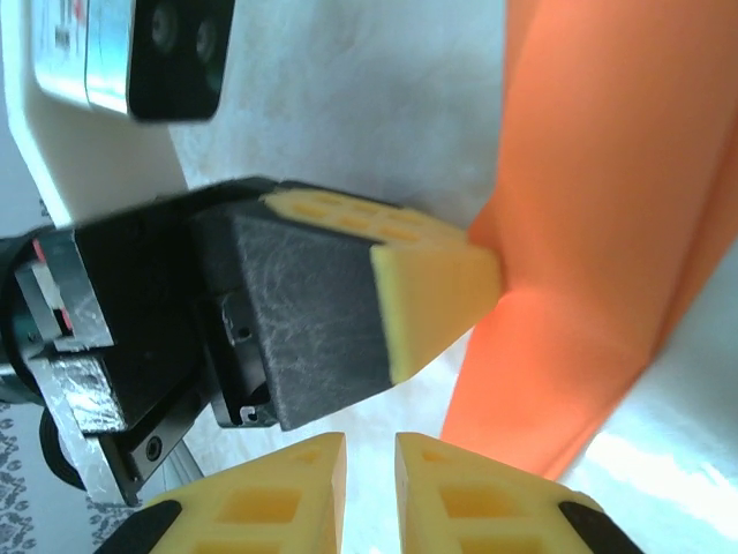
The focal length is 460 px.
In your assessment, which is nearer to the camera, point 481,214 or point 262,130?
point 481,214

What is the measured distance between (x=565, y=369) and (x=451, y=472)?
0.06 meters

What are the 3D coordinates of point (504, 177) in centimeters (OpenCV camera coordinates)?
(3.6, -2.8, 12.0)

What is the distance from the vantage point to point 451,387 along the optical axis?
0.15m

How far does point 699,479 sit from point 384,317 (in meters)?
0.07

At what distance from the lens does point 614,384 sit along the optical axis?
103mm

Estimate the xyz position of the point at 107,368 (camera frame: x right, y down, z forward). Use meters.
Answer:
(-0.047, 0.016, 0.082)

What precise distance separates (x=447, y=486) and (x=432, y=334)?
0.124 feet

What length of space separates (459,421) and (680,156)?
0.10m

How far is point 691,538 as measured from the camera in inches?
3.68

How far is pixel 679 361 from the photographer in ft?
0.30

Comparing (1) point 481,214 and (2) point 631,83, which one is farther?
(1) point 481,214

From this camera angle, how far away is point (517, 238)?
0.12m

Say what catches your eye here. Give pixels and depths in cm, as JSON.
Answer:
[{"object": "paper", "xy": [600, 231], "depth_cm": 10.1}]

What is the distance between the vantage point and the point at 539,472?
0.12m

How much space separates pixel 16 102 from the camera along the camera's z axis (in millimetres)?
91

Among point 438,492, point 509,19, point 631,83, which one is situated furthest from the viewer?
point 509,19

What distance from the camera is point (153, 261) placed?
96mm
